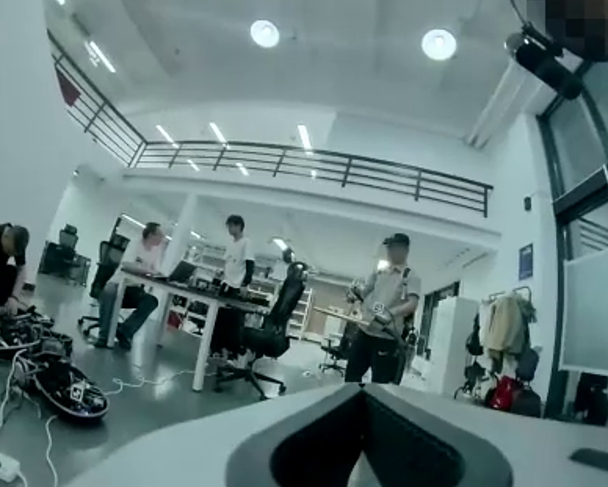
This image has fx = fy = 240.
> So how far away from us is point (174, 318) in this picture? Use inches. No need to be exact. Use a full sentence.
Along the camera's viewing axis, point (174, 318) is 159 in out.
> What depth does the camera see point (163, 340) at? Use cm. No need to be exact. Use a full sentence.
The camera is separated from point (163, 340) by 288 cm.
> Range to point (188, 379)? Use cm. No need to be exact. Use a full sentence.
The estimated depth of point (188, 379) from the camera is 182 cm.
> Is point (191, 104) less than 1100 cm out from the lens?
Yes
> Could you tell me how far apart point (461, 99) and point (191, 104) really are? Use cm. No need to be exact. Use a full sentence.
Point (191, 104) lies at a distance from point (461, 99) of about 663 cm.
